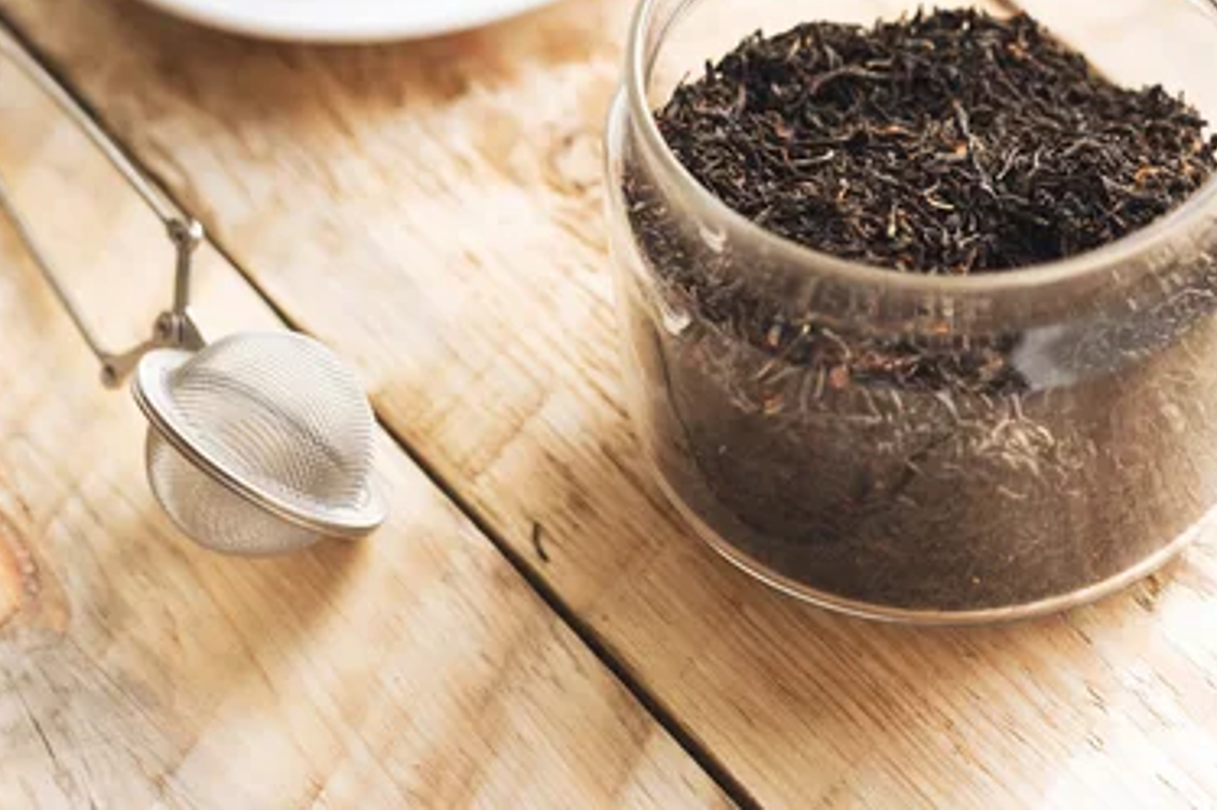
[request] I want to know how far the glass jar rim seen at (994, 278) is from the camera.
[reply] 47.6 cm
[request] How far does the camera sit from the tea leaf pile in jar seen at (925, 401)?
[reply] 48.9 cm
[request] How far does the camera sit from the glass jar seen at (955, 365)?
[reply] 48.6 cm
